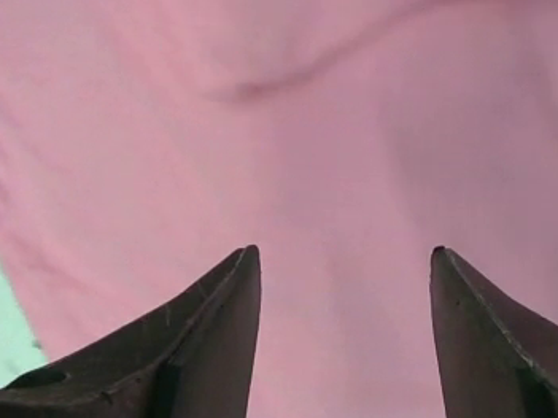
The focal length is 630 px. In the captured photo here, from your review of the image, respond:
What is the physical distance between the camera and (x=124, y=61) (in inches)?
9.06

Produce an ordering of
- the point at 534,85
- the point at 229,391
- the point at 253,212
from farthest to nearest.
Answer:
the point at 253,212
the point at 534,85
the point at 229,391

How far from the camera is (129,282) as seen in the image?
266 millimetres

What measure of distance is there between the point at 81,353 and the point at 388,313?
0.494 ft

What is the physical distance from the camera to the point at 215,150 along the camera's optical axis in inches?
8.98

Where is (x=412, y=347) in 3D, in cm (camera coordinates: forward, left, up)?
(22.5, -4.9, -5.0)

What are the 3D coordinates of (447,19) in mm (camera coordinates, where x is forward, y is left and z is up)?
(181, -50, 57)

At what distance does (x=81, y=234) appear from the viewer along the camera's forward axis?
266mm

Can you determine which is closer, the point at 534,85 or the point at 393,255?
the point at 534,85

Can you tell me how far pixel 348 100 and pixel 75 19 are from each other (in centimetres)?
10.6

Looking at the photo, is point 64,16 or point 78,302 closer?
point 64,16

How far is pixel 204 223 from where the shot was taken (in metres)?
0.241

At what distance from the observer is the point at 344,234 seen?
220 millimetres

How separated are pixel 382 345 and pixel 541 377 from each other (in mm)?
160

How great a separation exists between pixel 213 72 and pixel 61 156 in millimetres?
79

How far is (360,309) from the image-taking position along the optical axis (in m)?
0.228

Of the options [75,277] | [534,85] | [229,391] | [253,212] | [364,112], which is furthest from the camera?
[75,277]

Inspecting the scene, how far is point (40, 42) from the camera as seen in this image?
24.1cm

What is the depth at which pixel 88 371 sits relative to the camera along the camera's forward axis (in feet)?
0.266

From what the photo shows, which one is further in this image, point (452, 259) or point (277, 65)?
point (277, 65)

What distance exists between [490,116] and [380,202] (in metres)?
0.047

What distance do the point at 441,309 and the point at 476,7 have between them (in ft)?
0.311

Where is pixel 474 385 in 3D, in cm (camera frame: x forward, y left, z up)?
(9.8, -3.1, -2.8)
